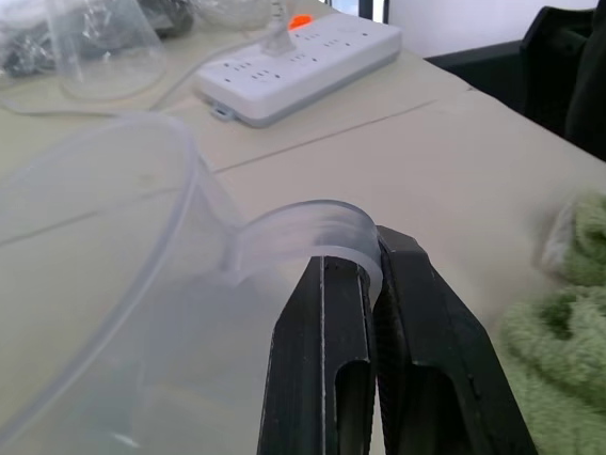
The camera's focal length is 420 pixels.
- Report the depth value at the point at (105,48). Report lengths in mm. Reply in plain English.
- It's about 392 millimeters away.
- how far apart the point at (523,317) and the point at (209,77)
Report lengths in mm. Reply in plain English.
- Roughly 294 millimeters.
- In this picture, how far from the camera is the point at (209,77)? Report lengths in mm. Reply in plain English.
- That's 348 millimeters.
- How far into the scene is the point at (504,122), counting from the camera? Report lengths in mm. Reply in plain English.
- The point at (504,122) sits about 319 millimeters away.
